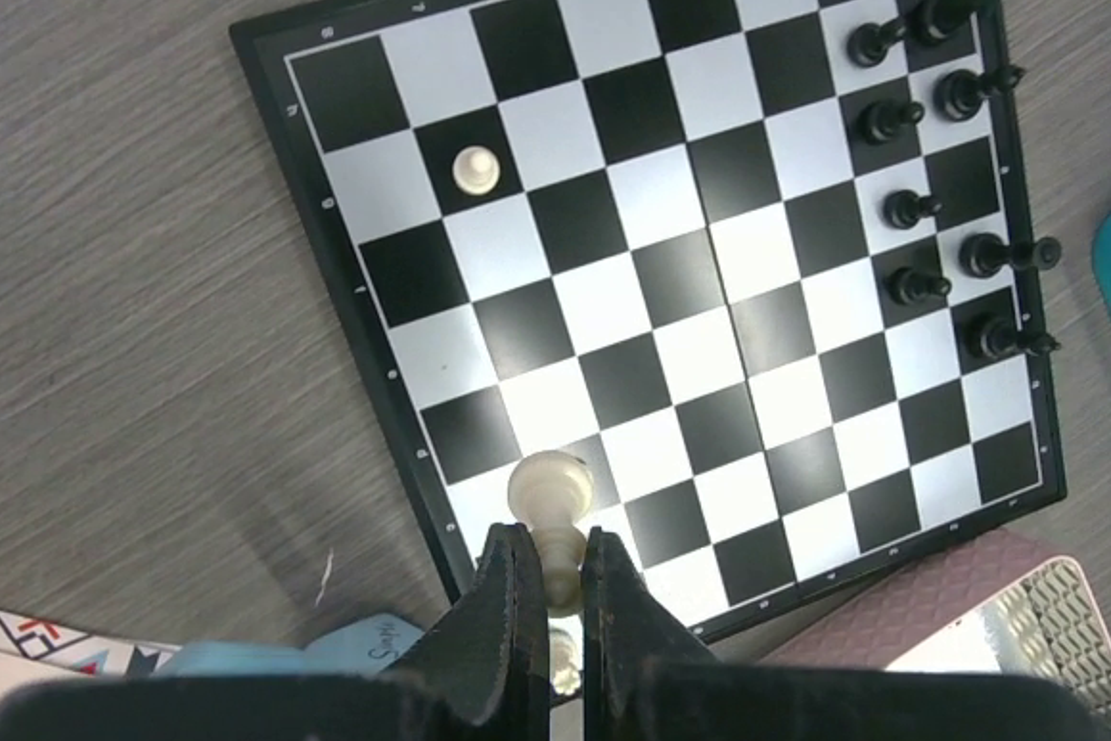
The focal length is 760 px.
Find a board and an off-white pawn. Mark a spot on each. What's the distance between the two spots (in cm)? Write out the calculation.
Board: at (661, 305), depth ~ 29.2 cm
Off-white pawn: at (550, 493), depth ~ 16.1 cm
Difference across the image ~ 7.5 cm
Depth difference = 29.2 - 16.1 = 13.1 cm
Distance = sqrt(difference across the image**2 + depth difference**2) = sqrt(7.5**2 + 13.1**2) = 15.1 cm
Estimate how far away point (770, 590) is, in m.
0.330
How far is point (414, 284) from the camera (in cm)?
27.2
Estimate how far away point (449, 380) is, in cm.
28.2
